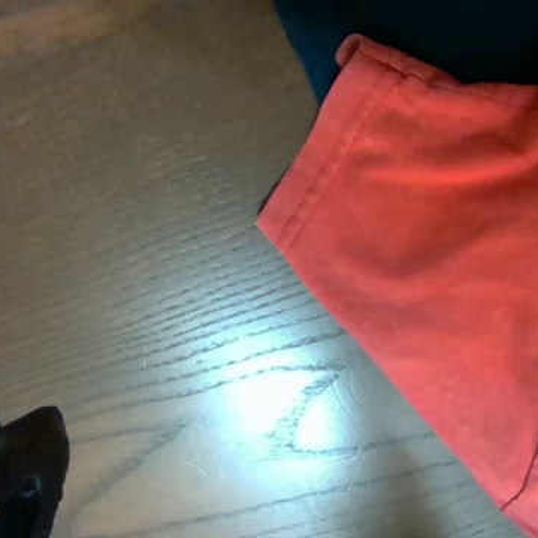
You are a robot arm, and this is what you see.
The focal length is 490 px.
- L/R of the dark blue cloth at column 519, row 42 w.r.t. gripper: right
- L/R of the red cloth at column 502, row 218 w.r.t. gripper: right
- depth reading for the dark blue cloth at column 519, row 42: 193 mm
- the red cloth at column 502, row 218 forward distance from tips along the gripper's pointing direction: 106 mm
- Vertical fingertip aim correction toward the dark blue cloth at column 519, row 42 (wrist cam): up
